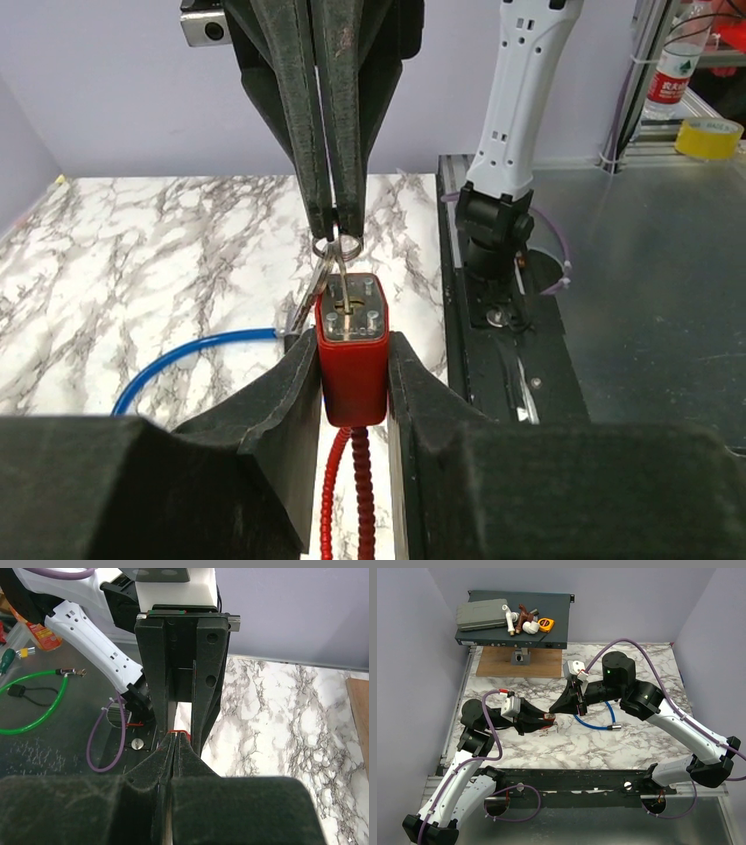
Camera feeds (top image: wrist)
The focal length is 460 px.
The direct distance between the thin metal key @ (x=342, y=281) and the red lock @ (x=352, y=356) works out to 2.0 centimeters.
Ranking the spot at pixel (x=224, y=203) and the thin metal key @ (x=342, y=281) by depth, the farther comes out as the spot at pixel (x=224, y=203).
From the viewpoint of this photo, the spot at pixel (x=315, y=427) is 12.3 centimeters away.
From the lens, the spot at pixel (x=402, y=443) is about 8.0 centimeters away.
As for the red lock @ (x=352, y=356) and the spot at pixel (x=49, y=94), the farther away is the spot at pixel (x=49, y=94).
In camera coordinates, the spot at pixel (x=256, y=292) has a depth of 63.7 centimeters.
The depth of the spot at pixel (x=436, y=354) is 55.0 centimeters.
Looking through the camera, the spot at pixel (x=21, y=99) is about 79.5 centimeters away.
